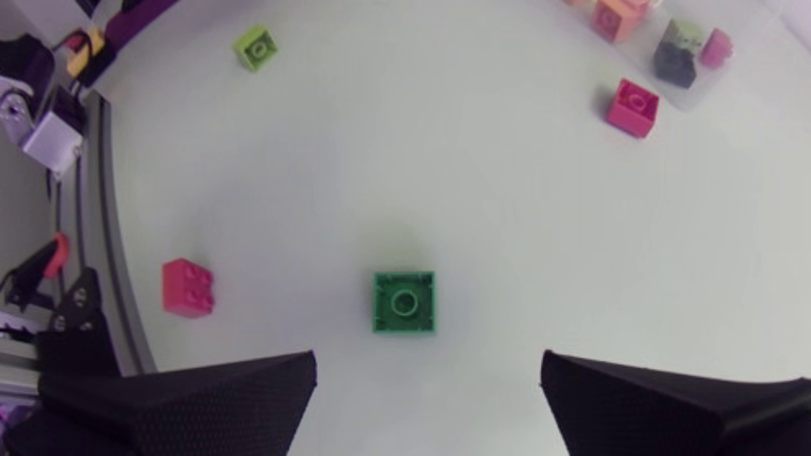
In this photo, would you say the green brick @ (403, 290) is down or up from the lime-green square duplo brick @ (257, 48)?
Answer: Down.
Taking the green brick @ (403, 290) as reference, does the lime-green square duplo brick @ (257, 48) lie to the right or left of it in the picture?
Answer: Left.
Is the width of the green brick @ (403, 290) smaller than 0.57 in?
Answer: No.
